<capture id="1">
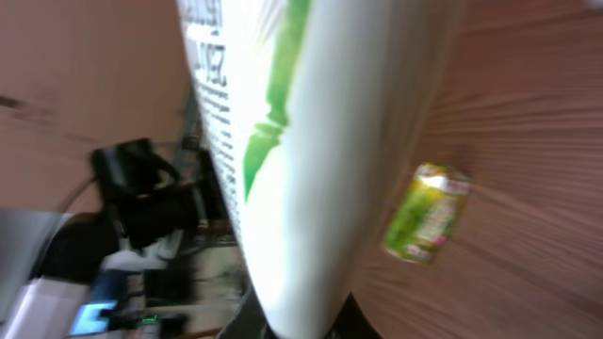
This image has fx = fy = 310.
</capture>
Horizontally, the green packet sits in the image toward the right.
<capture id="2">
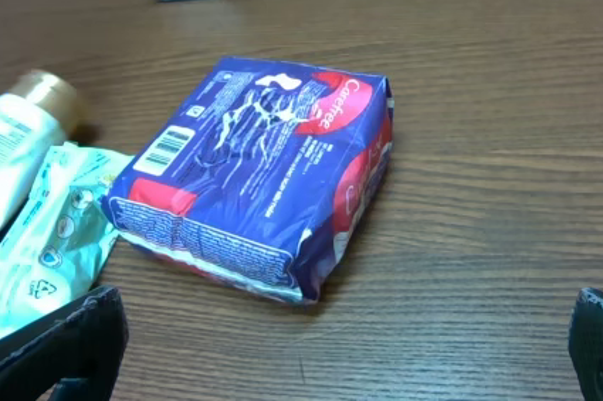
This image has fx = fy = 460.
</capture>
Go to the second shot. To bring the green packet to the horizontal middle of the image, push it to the right.
